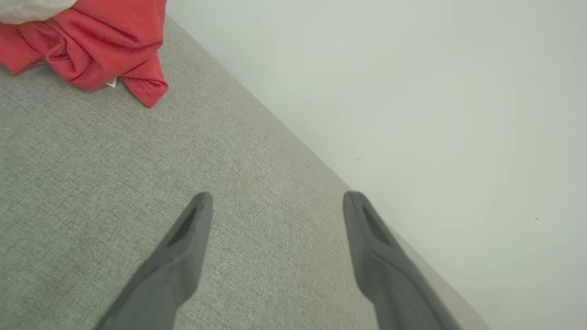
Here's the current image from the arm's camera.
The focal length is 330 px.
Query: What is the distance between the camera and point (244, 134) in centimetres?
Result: 34.5 centimeters
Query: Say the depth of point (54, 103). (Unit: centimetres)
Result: 19.6 centimeters
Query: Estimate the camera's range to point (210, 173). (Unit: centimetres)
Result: 26.2 centimeters
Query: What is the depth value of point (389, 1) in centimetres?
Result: 55.4 centimeters
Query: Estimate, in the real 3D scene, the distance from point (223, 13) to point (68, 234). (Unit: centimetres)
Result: 50.3 centimeters
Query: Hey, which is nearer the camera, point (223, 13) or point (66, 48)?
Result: point (66, 48)
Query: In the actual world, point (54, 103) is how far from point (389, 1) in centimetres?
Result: 52.0 centimeters
